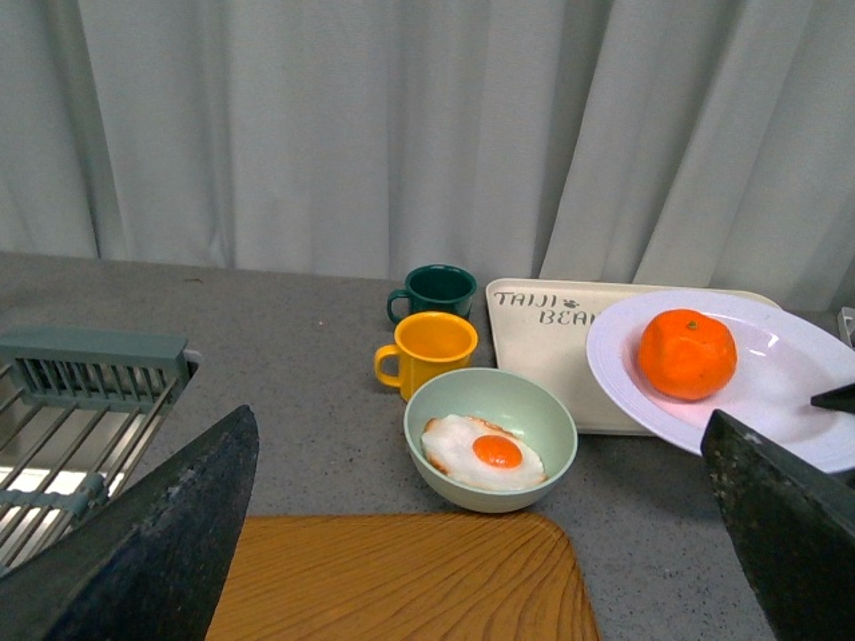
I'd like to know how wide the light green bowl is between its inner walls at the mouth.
12.6 cm
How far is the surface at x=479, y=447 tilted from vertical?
85°
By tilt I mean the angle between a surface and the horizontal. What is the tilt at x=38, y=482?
11°
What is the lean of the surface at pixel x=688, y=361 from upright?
40°
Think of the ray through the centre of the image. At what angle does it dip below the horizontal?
33°
